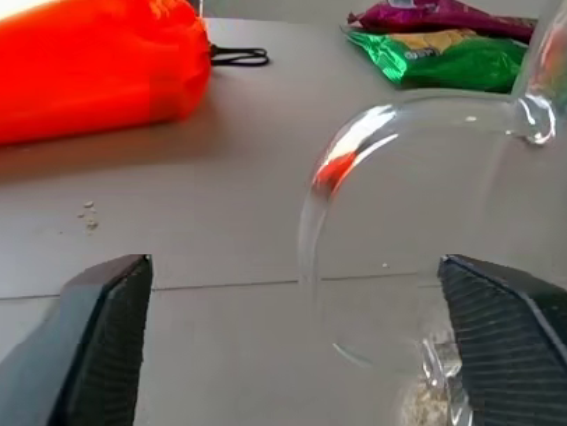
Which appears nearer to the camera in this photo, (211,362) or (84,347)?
(84,347)

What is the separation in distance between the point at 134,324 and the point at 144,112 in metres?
0.195

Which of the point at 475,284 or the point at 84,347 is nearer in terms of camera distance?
the point at 84,347

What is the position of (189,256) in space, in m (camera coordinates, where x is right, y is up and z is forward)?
(-0.033, -0.015, 0.191)

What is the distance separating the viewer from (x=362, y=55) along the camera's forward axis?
0.479m

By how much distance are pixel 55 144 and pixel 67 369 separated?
212mm

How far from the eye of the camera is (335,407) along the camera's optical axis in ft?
0.469

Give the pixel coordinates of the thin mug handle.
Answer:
[344, 225]

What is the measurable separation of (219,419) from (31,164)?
155 mm

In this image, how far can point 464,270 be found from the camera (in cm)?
9.8

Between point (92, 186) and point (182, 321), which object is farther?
point (92, 186)

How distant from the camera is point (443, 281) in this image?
113 millimetres

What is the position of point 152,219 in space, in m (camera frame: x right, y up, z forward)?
(-0.050, -0.003, 0.210)

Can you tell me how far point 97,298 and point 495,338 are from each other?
0.058 meters

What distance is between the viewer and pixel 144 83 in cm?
25.6

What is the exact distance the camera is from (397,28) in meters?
0.478

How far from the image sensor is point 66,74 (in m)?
0.236

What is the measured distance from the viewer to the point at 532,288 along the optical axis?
0.263 feet
